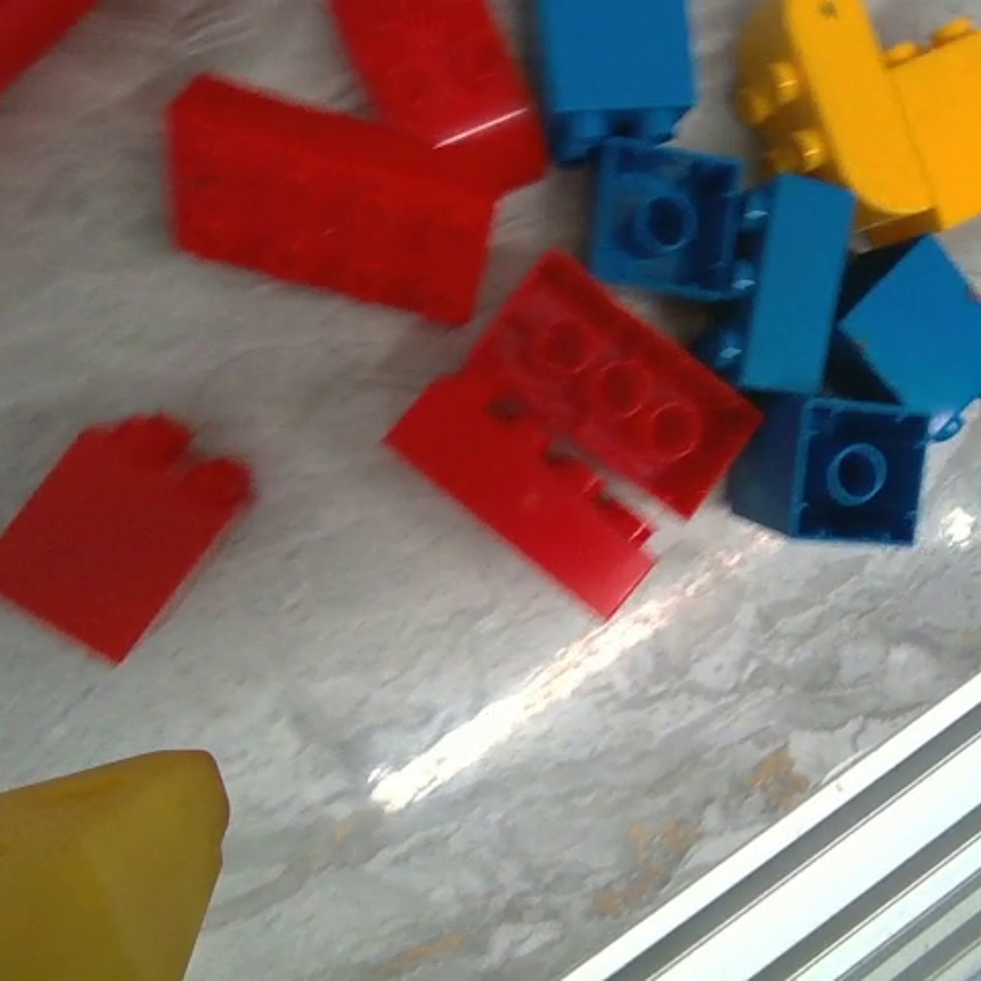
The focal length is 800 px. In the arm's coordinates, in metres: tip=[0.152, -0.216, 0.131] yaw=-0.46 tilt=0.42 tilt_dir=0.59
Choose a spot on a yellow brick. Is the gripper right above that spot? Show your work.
Yellow brick: pixel (908, 123)
Spot straight below the gripper: (522, 590)
Error right in the picture ≈ 0.085 m
Error up in the picture ≈ 0.111 m
Picture right, in the arm's axes = (cos(yaw), sin(yaw)) = (cos(-0.46), sin(-0.46)) = (0.896, -0.444)
Picture up, in the arm's axes = (-sin(yaw), cos(yaw)) = (0.444, 0.896)
Move = error right * picture right + error up * picture up = 0.085 * (0.896, -0.444) + 0.111 * (0.444, 0.896) = (0.125, 0.062) m
Goal = tip + move = (0.152, -0.216) + (0.125, 0.062) = (0.277, -0.154) m
Distance to move = sqrt(0.125^2 + 0.062^2) = 0.140 m
Lined up (within 0.02 m)? 0.140 >= 0.02, so no
